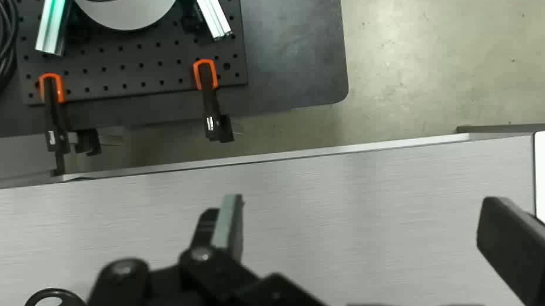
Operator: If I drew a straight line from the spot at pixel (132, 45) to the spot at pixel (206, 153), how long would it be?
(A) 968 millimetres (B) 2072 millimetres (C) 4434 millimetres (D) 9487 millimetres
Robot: (A)
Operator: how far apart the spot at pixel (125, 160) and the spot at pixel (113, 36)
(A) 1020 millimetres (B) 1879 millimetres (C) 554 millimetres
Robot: (A)
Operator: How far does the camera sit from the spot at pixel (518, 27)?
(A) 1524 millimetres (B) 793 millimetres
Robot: (A)
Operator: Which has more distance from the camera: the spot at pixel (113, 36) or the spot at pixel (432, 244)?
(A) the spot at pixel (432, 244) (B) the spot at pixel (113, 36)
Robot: (A)
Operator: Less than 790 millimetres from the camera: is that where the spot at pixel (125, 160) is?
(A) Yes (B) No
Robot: (B)
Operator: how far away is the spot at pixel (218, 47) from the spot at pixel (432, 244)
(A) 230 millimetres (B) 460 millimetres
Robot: (B)
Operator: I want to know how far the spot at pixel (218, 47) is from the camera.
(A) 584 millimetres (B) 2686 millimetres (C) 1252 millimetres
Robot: (A)
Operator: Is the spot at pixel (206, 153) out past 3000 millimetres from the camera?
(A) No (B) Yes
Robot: (A)
